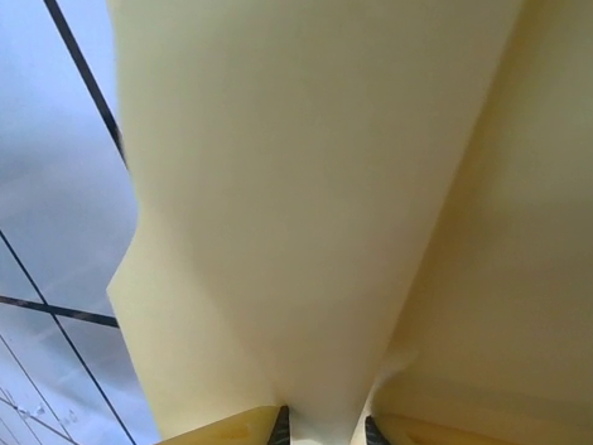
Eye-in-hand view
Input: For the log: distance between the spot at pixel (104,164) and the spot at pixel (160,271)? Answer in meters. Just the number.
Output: 0.023
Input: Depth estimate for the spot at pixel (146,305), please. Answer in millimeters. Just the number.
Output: 111
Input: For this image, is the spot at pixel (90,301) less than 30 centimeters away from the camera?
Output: Yep.
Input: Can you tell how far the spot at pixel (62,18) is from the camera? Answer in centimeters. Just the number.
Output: 7.7
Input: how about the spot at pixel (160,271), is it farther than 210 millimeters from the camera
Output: Nope.
